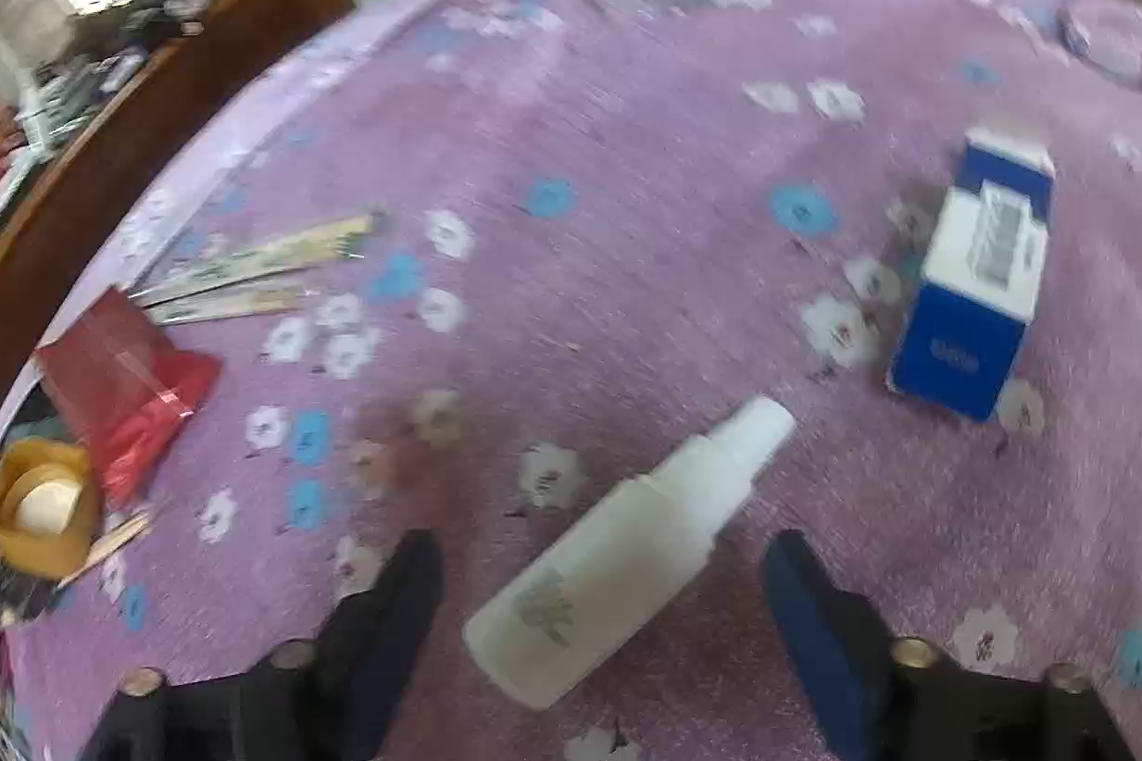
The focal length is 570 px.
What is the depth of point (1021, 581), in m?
0.120
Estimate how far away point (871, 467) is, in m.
0.147
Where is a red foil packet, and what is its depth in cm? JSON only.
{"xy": [121, 379], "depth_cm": 21.1}
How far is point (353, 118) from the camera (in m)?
0.306
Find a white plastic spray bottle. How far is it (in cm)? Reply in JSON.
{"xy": [631, 559], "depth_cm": 12.9}
